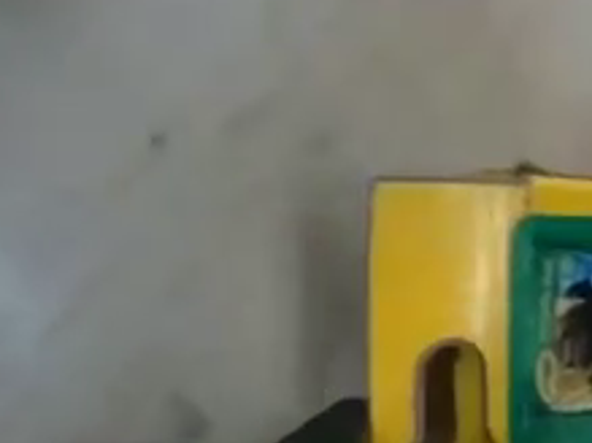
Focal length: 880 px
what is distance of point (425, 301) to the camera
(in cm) approximately 9.9 cm
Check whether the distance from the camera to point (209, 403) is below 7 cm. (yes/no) no
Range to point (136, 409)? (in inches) approximately 3.6 in
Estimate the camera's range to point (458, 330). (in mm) approximately 100 mm
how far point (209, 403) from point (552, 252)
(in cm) approximately 4.5 cm
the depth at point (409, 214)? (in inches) approximately 3.9 in
